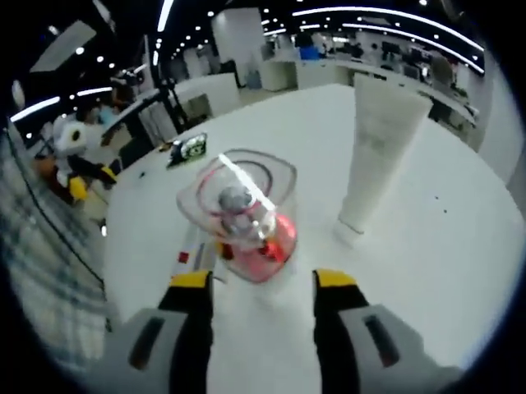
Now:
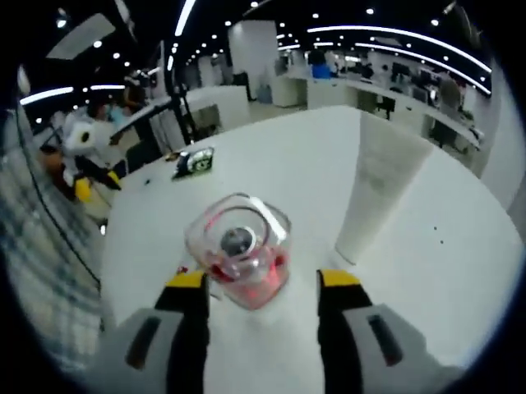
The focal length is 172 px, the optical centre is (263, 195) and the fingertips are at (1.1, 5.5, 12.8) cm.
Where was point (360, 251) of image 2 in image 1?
[365, 218]
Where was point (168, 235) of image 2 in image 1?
[166, 226]
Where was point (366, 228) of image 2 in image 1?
[369, 194]
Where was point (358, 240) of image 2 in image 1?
[362, 207]
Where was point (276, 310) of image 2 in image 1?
[284, 293]
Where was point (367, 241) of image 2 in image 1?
[372, 207]
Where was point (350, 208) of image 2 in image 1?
[351, 179]
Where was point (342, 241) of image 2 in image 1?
[345, 211]
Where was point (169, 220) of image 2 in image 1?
[167, 209]
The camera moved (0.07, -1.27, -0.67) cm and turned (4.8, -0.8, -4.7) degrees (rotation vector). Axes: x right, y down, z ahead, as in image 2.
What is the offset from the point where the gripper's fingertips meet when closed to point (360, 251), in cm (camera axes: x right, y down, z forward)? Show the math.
In image 1: (365, 218)
Lens distortion: too large to triangulate
Depth ≈ 15.6 cm
Right of the camera ≈ 10.4 cm
Down from the camera ≈ 6.0 cm
Offset = (right, down, depth) − fingertips = (10.4, 6.0, 15.6) − (1.1, 5.5, 12.8) = (9.3, 0.5, 2.8) cm
Between the fingers? no
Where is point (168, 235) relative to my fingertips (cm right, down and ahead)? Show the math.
In image 1: (166, 226)
Lens distortion: too large to triangulate
Depth ≈ 27.3 cm
Right of the camera ≈ -17.3 cm
Down from the camera ≈ 7.2 cm
Offset = (right, down, depth) − fingertips = (-17.3, 7.2, 27.3) − (1.1, 5.5, 12.8) = (-18.4, 1.7, 14.5) cm
Between the fingers? no
